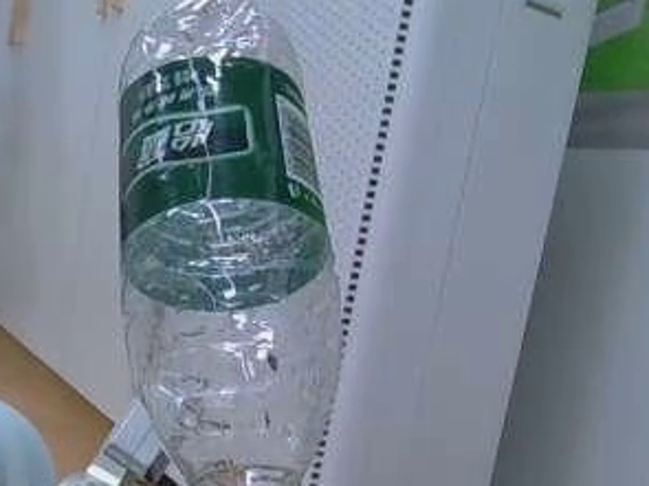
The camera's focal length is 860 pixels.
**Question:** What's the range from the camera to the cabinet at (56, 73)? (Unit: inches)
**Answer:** 81.4 inches.

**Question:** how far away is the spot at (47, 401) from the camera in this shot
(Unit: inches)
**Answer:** 72.6 inches.

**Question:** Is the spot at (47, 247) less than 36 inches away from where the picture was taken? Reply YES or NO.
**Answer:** NO.

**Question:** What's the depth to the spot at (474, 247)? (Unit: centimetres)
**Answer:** 111.0 centimetres.

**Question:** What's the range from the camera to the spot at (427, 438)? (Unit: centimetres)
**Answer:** 111.3 centimetres.

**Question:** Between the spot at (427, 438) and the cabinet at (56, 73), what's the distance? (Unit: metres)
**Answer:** 1.402 metres.

